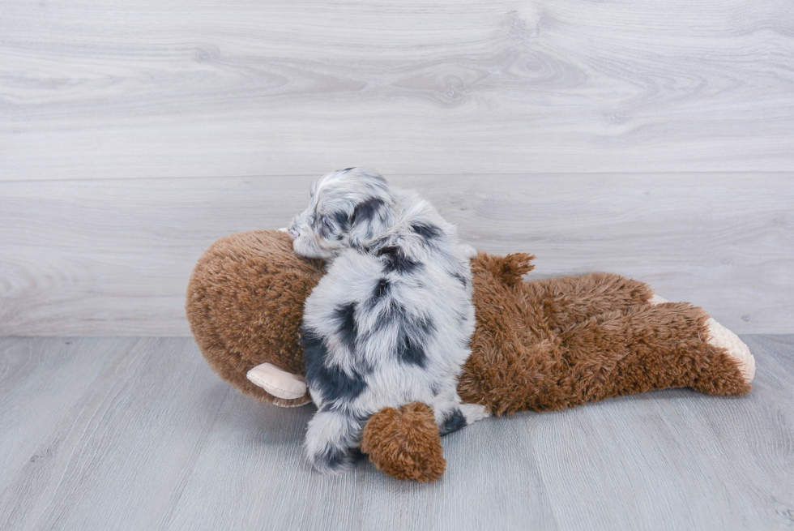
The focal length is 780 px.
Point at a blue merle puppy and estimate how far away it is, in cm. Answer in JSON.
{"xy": [381, 311], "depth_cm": 58.6}
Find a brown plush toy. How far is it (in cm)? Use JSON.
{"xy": [506, 344], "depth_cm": 66.1}
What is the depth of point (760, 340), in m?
0.80
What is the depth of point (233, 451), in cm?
63.3
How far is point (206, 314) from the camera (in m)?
0.64
